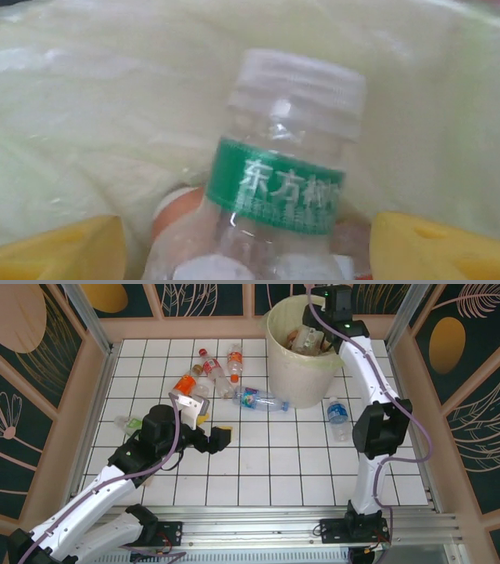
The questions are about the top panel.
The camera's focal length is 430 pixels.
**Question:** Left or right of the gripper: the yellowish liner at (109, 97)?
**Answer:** Left

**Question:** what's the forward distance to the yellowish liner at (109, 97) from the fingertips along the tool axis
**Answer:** Approximately 7.4 cm

